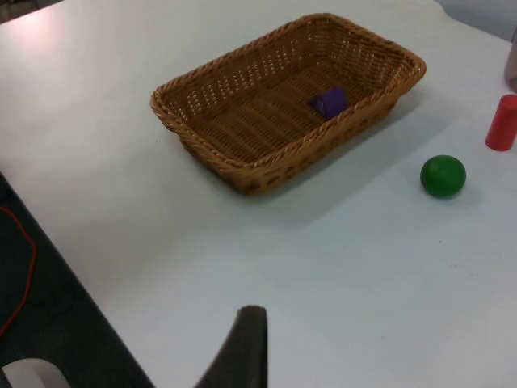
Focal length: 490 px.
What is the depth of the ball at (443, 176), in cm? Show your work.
Actual size ≈ 4.4 cm
Opposite edges: (443, 155), (443, 197)
Size in pixels = 197 − 155 = 42 px
Distance = focal length × actual size / size in pixels = 490 × 4.4 / 42 = 51.3 cm
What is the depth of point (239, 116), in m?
0.627
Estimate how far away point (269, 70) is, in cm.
66.4
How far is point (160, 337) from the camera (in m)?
0.432
